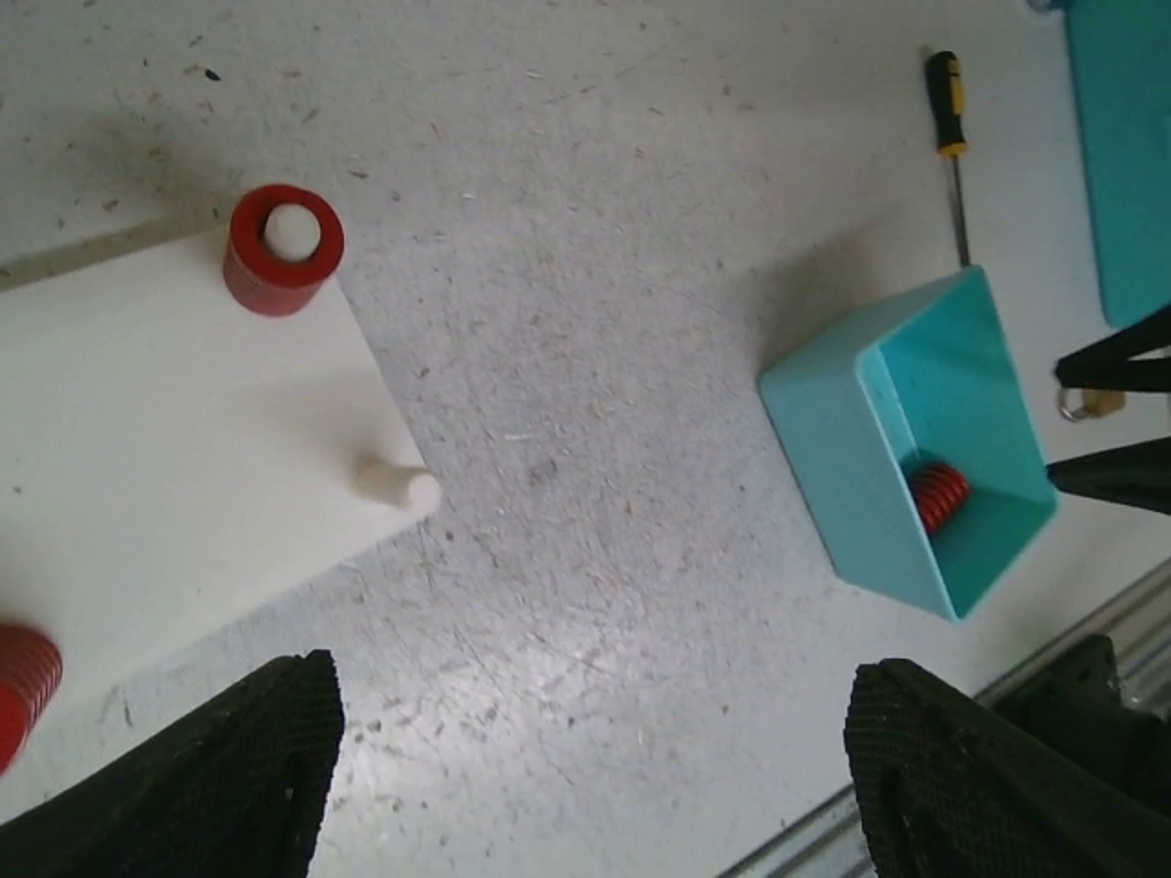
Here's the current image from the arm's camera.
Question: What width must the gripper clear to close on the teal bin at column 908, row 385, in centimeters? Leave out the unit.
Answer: 12.0

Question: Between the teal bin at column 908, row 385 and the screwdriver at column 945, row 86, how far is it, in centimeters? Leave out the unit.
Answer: 18.9

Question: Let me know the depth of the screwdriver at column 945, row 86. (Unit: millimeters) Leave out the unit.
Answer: 428

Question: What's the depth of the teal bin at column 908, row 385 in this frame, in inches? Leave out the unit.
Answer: 15.8

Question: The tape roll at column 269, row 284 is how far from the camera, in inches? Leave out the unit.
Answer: 7.8

